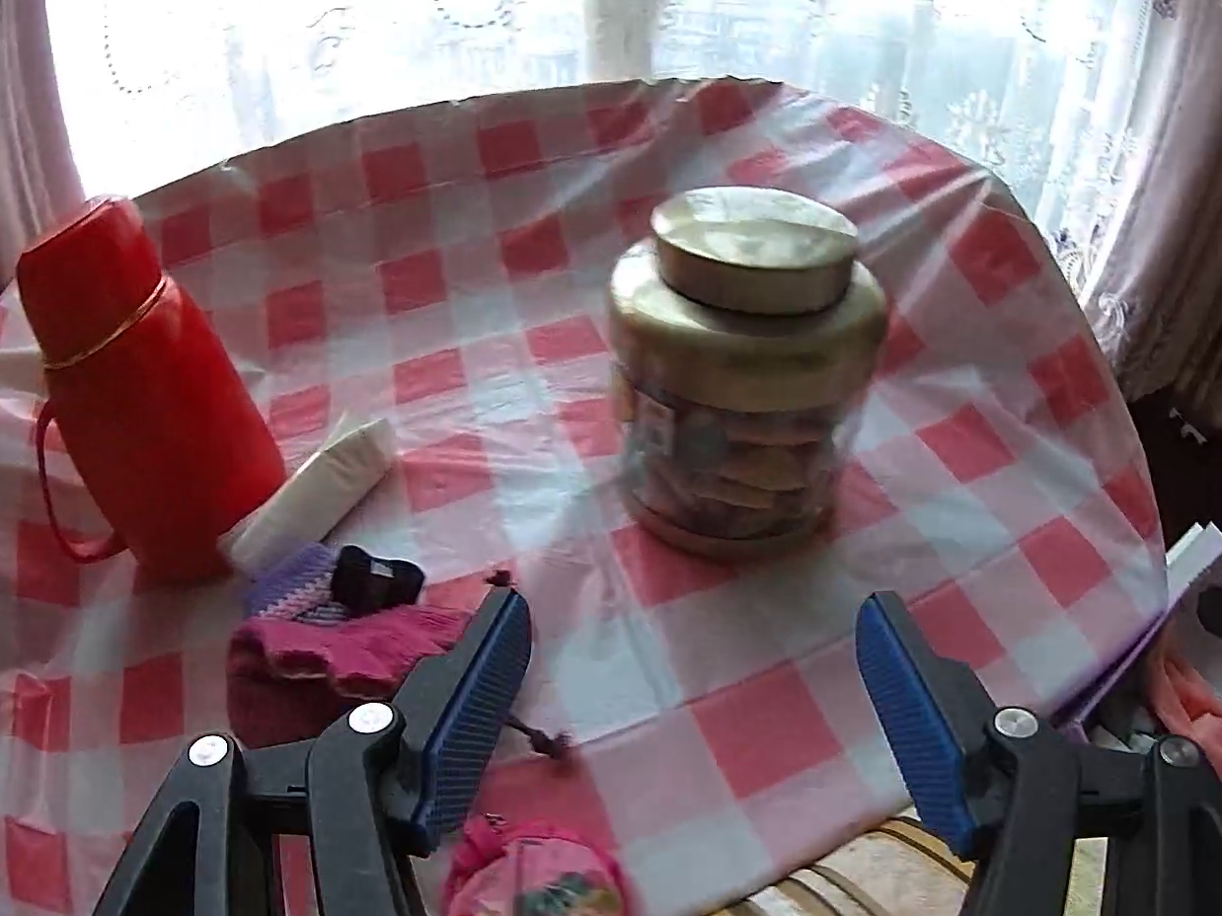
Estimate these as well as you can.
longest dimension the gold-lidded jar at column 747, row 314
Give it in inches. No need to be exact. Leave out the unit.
8
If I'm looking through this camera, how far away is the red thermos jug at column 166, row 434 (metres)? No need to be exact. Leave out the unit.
0.24
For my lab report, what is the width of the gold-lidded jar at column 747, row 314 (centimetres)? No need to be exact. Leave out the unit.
12
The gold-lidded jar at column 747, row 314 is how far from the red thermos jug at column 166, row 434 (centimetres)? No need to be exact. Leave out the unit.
31
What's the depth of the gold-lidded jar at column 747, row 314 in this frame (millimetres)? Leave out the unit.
251
